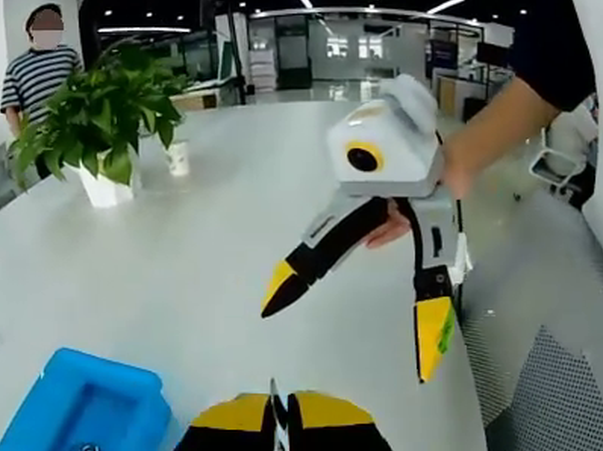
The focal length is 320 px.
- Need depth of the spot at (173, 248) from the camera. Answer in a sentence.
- Its depth is about 451 millimeters.
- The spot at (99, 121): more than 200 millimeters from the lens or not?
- yes
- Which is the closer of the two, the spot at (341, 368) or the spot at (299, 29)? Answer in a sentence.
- The spot at (341, 368) is closer.
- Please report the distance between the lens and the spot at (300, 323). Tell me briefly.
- Looks like 321 millimeters.
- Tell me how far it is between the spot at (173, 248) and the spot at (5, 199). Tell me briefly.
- Around 2309 millimeters.
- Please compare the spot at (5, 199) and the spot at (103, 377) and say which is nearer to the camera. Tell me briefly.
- The spot at (103, 377).
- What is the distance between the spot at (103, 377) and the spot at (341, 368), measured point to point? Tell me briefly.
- Estimated: 218 millimeters.
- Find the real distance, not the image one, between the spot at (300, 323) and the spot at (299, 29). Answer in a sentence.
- It's about 6323 millimeters.
